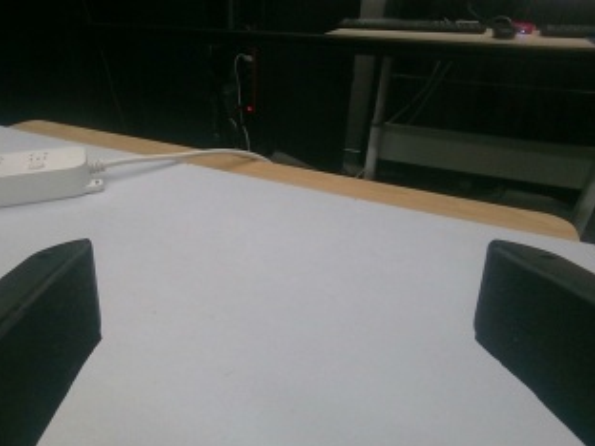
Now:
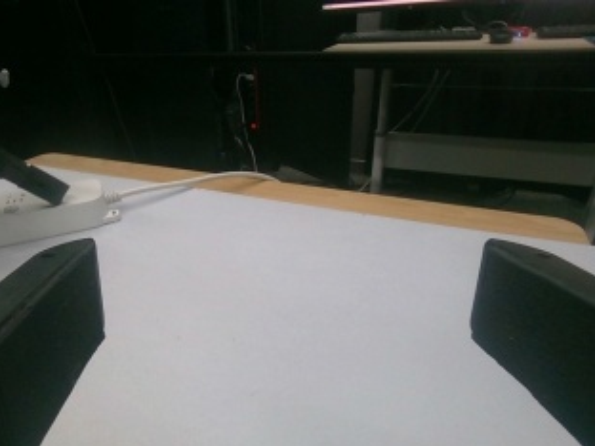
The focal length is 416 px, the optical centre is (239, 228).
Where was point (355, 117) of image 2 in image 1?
[353, 105]
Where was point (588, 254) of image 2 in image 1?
[581, 252]
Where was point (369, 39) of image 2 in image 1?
[371, 25]
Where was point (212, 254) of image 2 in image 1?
[197, 230]
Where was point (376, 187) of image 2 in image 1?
[369, 177]
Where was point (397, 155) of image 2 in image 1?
[392, 147]
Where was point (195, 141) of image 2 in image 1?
[189, 120]
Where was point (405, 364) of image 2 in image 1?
[390, 353]
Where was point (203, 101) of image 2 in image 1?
[199, 80]
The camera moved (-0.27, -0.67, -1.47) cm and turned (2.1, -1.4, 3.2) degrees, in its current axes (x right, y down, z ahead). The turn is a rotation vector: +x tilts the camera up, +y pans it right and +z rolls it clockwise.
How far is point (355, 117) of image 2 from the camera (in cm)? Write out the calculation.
In image 1: (353, 105)
Lens distortion: small
Corrected for the turn = (353, 105) rotated by (-2.1, 1.4, -3.2) degrees = (356, 114)
Shift in y = 114 − 117 = -3 px, too small to triangulate
Depth by eye ≈ 190.5 cm
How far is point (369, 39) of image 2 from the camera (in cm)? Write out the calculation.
In image 1: (371, 25)
Lens distortion: small
Corrected for the turn = (371, 25) rotated by (-2.1, 1.4, -3.2) degrees = (369, 35)
Shift in y = 35 − 39 = -4 px, too small to triangulate
Depth by eye ≈ 135.3 cm
